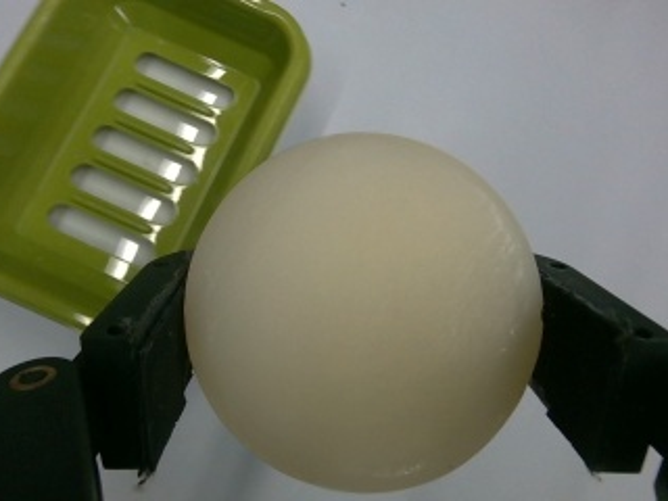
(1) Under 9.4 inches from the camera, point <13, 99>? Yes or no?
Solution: Yes.
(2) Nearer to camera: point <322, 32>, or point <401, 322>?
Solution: Between point <322, 32> and point <401, 322>, the one that comes first in depth is point <401, 322>.
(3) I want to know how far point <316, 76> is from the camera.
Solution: From the lens, point <316, 76> is about 7.8 inches away.
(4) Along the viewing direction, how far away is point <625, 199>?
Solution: The distance from the camera to point <625, 199> comes out to 8.3 inches.
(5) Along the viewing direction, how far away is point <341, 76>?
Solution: The estimated depth of point <341, 76> from the camera is 7.9 inches.
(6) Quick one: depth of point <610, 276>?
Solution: The distance from the camera to point <610, 276> is 8.0 inches.
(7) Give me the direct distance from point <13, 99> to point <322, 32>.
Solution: Going straight from point <13, 99> to point <322, 32> covers 5.0 inches.
